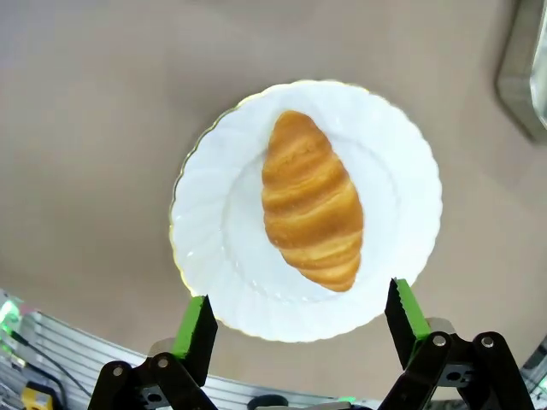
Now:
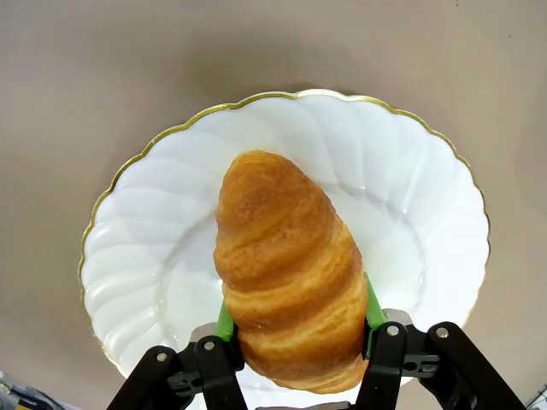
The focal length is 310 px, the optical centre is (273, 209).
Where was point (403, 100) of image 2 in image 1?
[375, 88]
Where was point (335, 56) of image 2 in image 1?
[336, 63]
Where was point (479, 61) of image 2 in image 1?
[423, 65]
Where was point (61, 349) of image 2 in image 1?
[121, 278]
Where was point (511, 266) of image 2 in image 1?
[468, 210]
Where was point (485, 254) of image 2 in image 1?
[440, 188]
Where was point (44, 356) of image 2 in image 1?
[100, 290]
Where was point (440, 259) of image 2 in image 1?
[408, 190]
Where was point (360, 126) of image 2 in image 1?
[350, 100]
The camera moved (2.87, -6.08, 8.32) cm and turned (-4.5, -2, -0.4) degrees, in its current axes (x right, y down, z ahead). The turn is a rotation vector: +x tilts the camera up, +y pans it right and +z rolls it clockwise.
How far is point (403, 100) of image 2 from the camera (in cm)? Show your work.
In image 1: (375, 88)
Lens distortion: too large to triangulate
Depth ≈ 12.4 cm
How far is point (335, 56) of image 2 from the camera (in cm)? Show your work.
In image 1: (336, 63)
Lens distortion: too large to triangulate
Depth ≈ 11.4 cm
